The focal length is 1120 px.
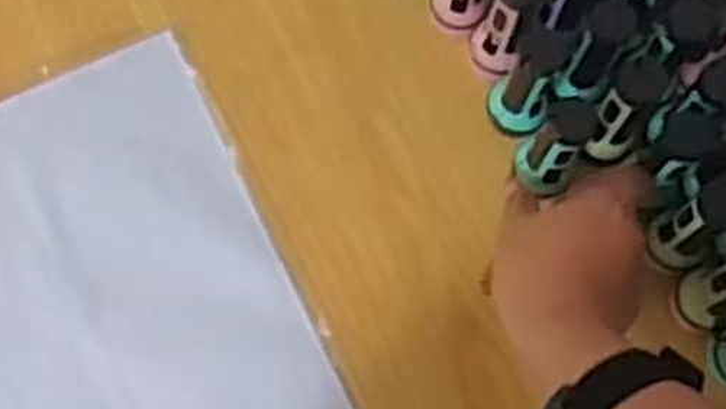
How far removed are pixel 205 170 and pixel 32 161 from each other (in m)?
0.10

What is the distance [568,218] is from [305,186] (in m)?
0.17

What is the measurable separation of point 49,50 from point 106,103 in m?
0.05

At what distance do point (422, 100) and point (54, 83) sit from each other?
0.22 m

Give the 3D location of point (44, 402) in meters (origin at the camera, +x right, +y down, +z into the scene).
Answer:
(-0.174, 0.108, 0.626)

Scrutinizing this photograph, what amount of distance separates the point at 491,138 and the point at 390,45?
0.09 meters

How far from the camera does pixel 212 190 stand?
650mm

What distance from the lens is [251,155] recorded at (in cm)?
66.2

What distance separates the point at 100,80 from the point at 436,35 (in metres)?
0.20

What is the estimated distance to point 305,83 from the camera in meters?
0.68

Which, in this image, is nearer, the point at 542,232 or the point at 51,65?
the point at 542,232

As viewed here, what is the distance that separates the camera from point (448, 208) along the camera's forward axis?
65.3 cm

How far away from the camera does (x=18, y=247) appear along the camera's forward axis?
645 millimetres

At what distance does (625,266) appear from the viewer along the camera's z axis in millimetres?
545

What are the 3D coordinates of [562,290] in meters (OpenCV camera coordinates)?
(0.094, 0.040, 0.527)

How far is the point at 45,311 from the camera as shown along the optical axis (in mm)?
637

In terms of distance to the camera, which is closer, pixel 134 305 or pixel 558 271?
pixel 558 271

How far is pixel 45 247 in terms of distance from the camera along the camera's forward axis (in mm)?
645

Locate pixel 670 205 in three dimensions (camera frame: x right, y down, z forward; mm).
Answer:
(174, 0, 633)

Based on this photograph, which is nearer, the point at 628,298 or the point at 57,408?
the point at 628,298

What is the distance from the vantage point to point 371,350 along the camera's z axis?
2.078 feet
